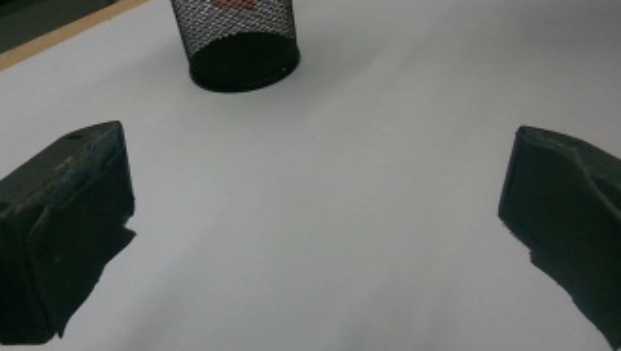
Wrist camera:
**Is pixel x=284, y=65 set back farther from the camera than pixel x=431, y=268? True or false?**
true

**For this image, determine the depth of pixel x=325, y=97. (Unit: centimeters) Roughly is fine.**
The camera is 26 cm from pixel x=325, y=97.

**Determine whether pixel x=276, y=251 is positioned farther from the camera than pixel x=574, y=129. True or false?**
false

